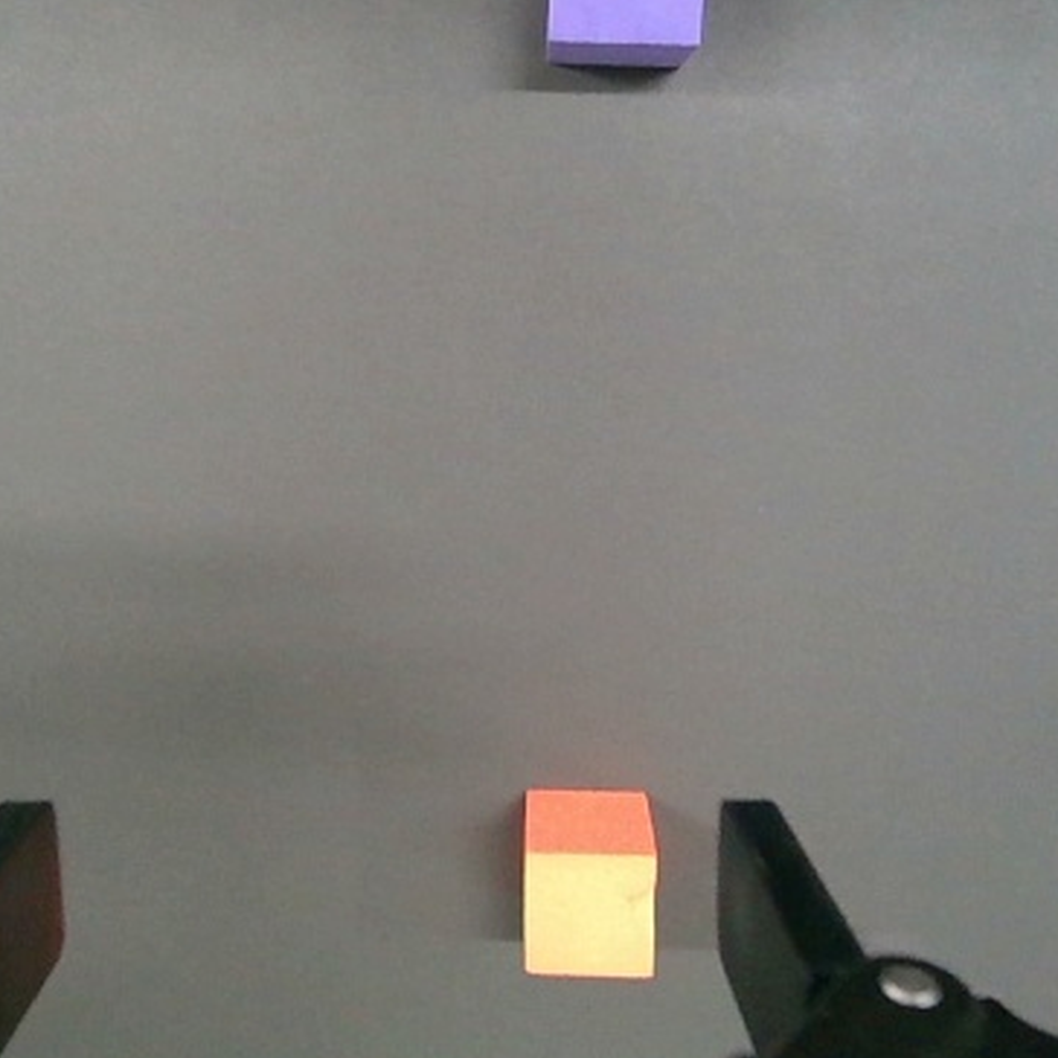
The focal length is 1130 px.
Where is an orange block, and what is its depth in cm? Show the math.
Location: (591, 858)
Opposite edges: (590, 792), (590, 975)
Size in the image = 975 - 792 = 183 px
Physical size ≈ 8.4 cm
Distance = focal length · physical size / size in the image = 1130 · 8.4 / 183 = 51.9 cm
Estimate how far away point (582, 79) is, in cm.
51.4
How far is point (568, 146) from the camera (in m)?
0.52
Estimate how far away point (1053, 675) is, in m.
0.54
